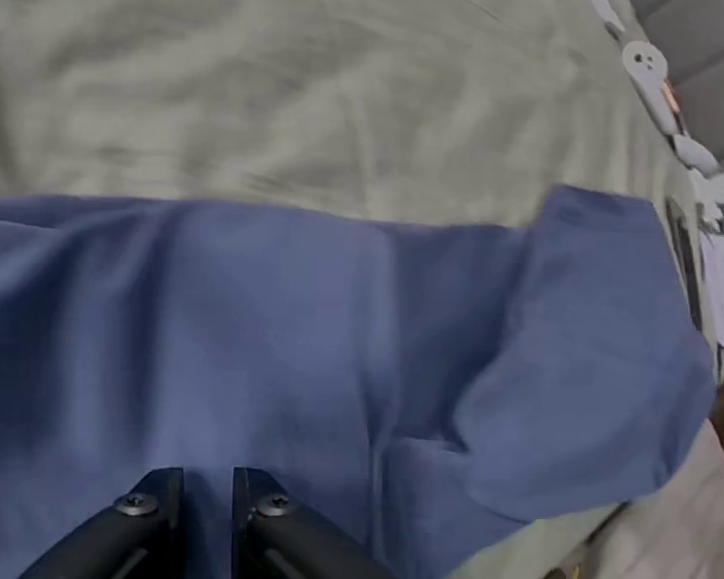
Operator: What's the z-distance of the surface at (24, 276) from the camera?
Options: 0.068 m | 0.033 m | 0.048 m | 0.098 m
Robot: 0.098 m
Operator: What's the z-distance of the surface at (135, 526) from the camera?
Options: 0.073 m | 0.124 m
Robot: 0.073 m
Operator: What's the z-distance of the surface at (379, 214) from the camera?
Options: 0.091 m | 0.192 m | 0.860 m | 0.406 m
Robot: 0.192 m
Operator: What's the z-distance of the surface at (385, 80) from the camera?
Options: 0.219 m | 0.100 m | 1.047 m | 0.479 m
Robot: 0.219 m
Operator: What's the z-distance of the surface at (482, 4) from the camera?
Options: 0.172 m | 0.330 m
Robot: 0.330 m
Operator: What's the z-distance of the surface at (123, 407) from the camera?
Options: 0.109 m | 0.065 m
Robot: 0.109 m
